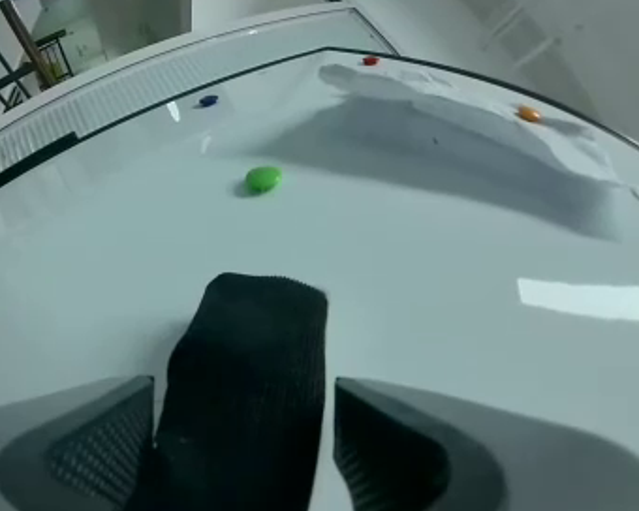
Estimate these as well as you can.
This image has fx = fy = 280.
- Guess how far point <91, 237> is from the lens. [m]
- 0.162 m
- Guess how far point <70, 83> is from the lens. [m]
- 0.459 m
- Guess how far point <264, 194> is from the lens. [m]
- 0.185 m
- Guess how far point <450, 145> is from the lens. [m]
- 0.217 m
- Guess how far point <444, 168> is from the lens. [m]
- 0.197 m
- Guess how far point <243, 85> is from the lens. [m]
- 0.366 m
